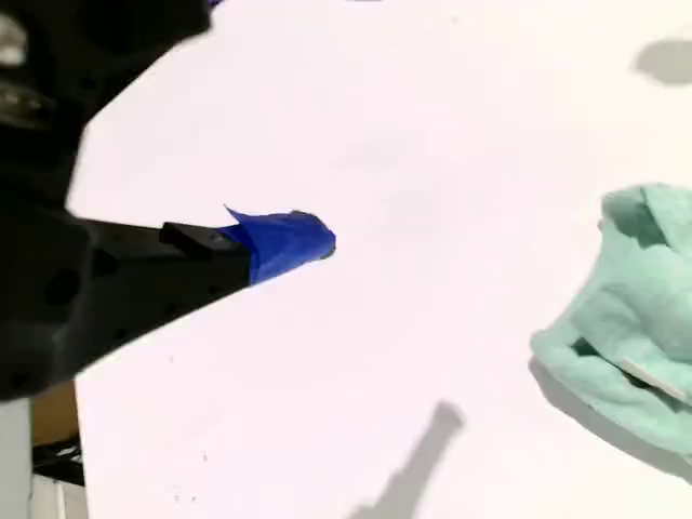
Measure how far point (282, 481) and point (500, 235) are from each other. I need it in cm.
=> 16.7 cm.
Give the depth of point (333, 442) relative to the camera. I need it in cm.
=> 22.2 cm.
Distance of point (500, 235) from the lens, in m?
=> 0.220 m.
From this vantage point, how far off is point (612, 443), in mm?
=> 163 mm.
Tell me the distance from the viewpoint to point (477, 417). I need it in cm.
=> 19.1 cm.
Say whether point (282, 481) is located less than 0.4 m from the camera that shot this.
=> Yes.
